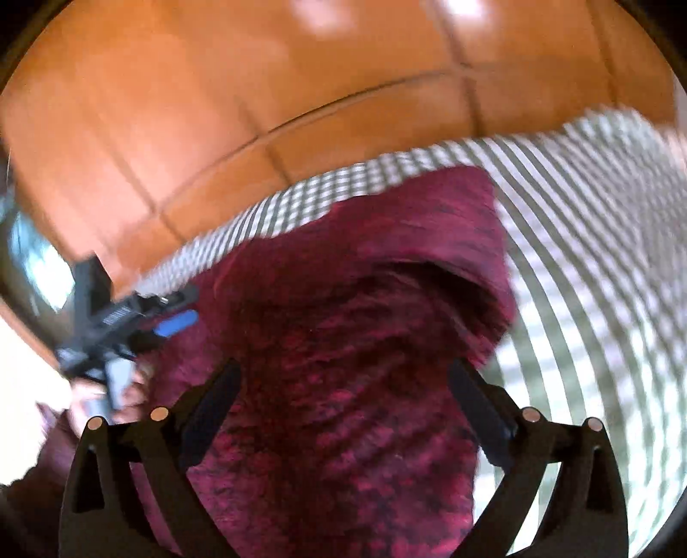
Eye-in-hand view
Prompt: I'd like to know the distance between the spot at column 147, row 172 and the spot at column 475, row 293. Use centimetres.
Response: About 73.5 cm

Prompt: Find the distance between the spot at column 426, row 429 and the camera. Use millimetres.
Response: About 149 mm

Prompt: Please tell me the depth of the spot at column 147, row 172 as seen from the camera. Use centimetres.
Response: About 49.7 cm

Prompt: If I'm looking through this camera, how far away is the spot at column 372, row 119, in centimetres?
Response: About 41.5 cm

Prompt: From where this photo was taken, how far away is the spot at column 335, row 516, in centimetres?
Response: About 13.0 cm

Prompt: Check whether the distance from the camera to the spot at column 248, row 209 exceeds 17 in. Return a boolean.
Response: True

